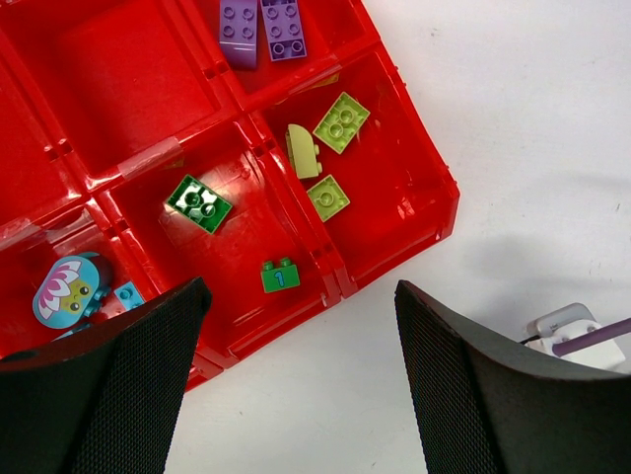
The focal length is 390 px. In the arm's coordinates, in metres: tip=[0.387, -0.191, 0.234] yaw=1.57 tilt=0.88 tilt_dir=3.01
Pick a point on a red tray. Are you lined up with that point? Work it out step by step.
Red tray: pixel (128, 59)
Where the gripper would land if lowered straight down: (273, 255)
Gap right in the image ≈ -0.129 m
Gap up in the image ≈ 0.171 m
Image right, in the arm's axes = (cos(yaw), sin(yaw)) = (cos(1.57), sin(1.57)) = (0.001, 1.000)
Image up, in the arm's axes = (-sin(yaw), cos(yaw)) = (-1.000, 0.001)
Move = gap right × image right + gap up × image up = -0.129 × (0.001, 1.000) + 0.171 × (-1.000, 0.001) = (-0.171, -0.129) m
Target = tip + move = (0.387, -0.191) + (-0.171, -0.129) = (0.216, -0.320) m
Length of the move = √((-0.171)² + (-0.129)²) = 0.214 m
Lined up (within 0.02 m)? 0.214 ≥ 0.02, so no
